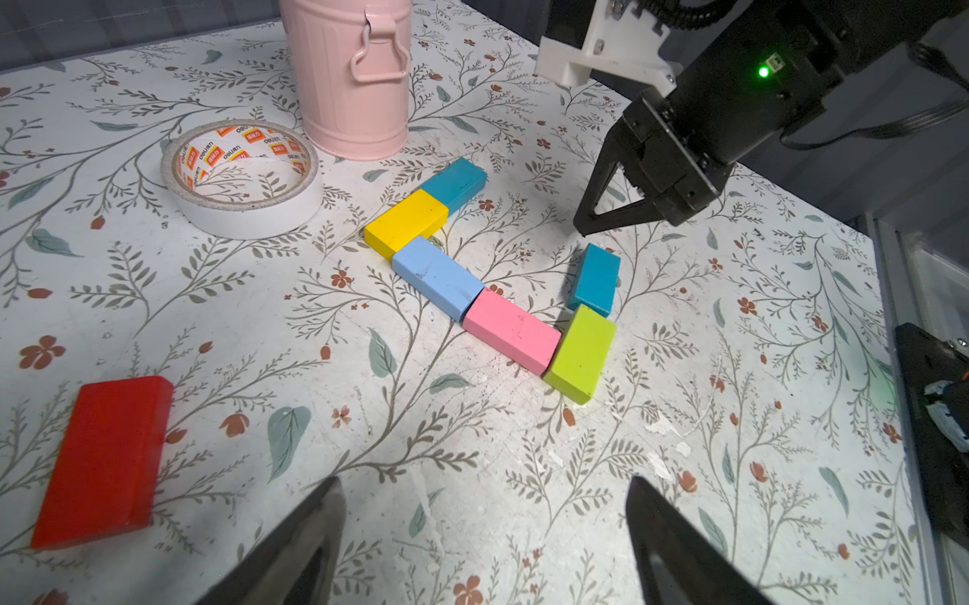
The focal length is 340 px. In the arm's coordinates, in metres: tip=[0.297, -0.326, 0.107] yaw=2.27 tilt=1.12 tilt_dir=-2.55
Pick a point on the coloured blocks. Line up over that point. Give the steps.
Coloured blocks: pixel (512, 333)
Spot straight below the gripper: (444, 528)
Offset right in the picture ≈ 0.035 m
Offset up in the picture ≈ 0.100 m
Picture right, in the arm's axes = (cos(yaw), sin(yaw)) = (cos(2.27), sin(2.27)) = (-0.644, 0.765)
Picture up, in the arm's axes = (-sin(yaw), cos(yaw)) = (-0.765, -0.644)
Move = offset right · picture right + offset up · picture up = 0.035 · (-0.644, 0.765) + 0.100 · (-0.765, -0.644) = (-0.099, -0.038) m
Goal = tip + move = (0.297, -0.326) + (-0.099, -0.038) = (0.198, -0.364) m
Distance to move = √((-0.099)² + (-0.038)²) = 0.106 m
Lined up already (within 0.02 m)? 0.106 ≥ 0.02, so no
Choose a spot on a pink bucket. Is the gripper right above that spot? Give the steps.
Pink bucket: pixel (348, 77)
Spot straight below the gripper: (444, 528)
Offset right in the picture ≈ -0.095 m
Offset up in the picture ≈ 0.249 m
Picture right, in the arm's axes = (cos(yaw), sin(yaw)) = (cos(2.27), sin(2.27)) = (-0.644, 0.765)
Picture up, in the arm's axes = (-sin(yaw), cos(yaw)) = (-0.765, -0.644)
Move = offset right · picture right + offset up · picture up = -0.095 · (-0.644, 0.765) + 0.249 · (-0.765, -0.644) = (-0.129, -0.233) m
Goal = tip + move = (0.297, -0.326) + (-0.129, -0.233) = (0.168, -0.559) m
Distance to move = √((-0.129)² + (-0.233)²) = 0.266 m
Lined up (within 0.02 m)? 0.266 ≥ 0.02, so no
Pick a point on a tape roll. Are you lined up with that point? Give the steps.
Tape roll: pixel (247, 214)
Spot straight below the gripper: (444, 528)
Offset right in the picture ≈ -0.139 m
Offset up in the picture ≈ 0.152 m
Picture right, in the arm's axes = (cos(yaw), sin(yaw)) = (cos(2.27), sin(2.27)) = (-0.644, 0.765)
Picture up, in the arm's axes = (-sin(yaw), cos(yaw)) = (-0.765, -0.644)
Move = offset right · picture right + offset up · picture up = -0.139 · (-0.644, 0.765) + 0.152 · (-0.765, -0.644) = (-0.027, -0.204) m
Goal = tip + move = (0.297, -0.326) + (-0.027, -0.204) = (0.270, -0.530) m
Distance to move = √((-0.027)² + (-0.204)²) = 0.206 m
Lined up (within 0.02 m)? 0.206 ≥ 0.02, so no
